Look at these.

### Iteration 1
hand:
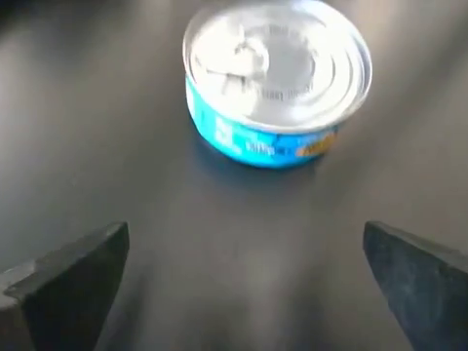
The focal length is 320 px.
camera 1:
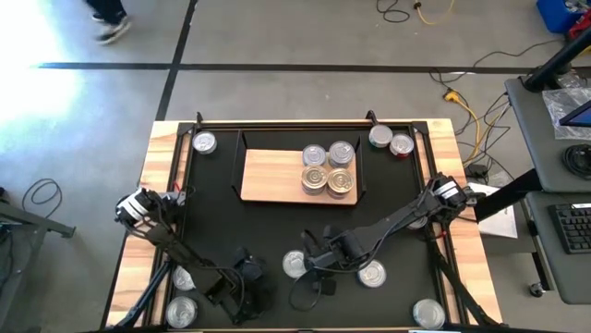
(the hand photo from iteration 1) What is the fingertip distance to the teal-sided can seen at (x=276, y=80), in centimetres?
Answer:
The distance separating the teal-sided can seen at (x=276, y=80) from the fingertips is 6.7cm.

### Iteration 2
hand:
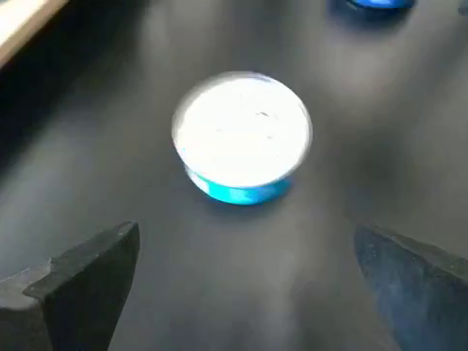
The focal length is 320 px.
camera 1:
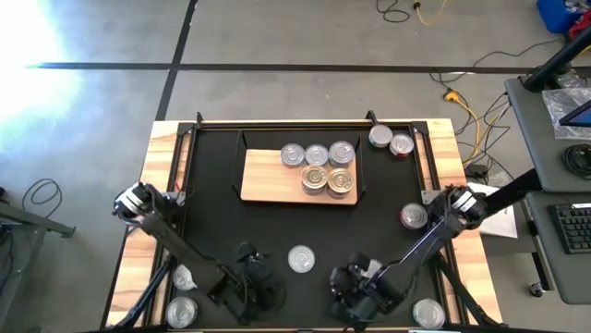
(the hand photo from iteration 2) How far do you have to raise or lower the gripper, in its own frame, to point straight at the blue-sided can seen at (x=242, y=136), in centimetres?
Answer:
Aligning the fingers with the blue-sided can seen at (x=242, y=136), as seen in the wrist camera, takes a vertical move of 1.3cm up.
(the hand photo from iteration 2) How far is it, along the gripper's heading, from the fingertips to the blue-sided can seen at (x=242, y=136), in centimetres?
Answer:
The blue-sided can seen at (x=242, y=136) lies ahead of the gripper tips, along the gripper axis, by 9.7cm.
